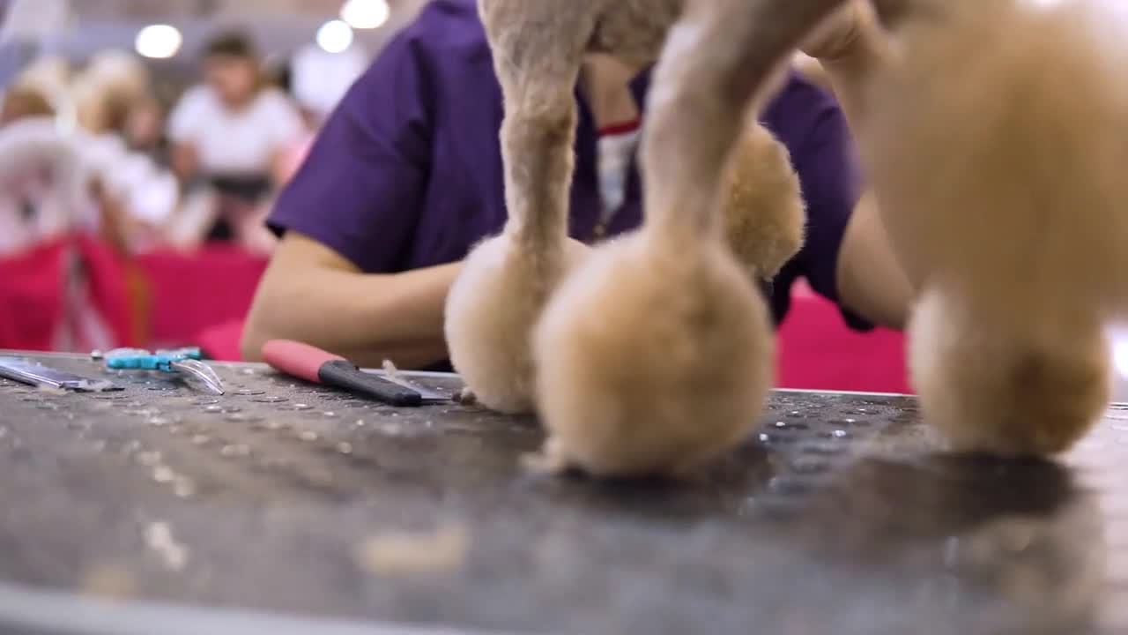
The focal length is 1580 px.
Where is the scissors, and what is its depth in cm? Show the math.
Pixel: (166, 365)
Edges: (92, 353), (222, 382)
Size in pixels = sqrt((222 - 92)**2 + (382 - 353)**2) = 133 px
Real size ~ 13.7 cm
Depth = focal length * real size / size in pixels = 1580 * 13.7 / 133 = 162.8 cm
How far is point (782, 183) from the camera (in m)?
1.349
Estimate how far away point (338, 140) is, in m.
2.093
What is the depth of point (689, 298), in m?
1.134
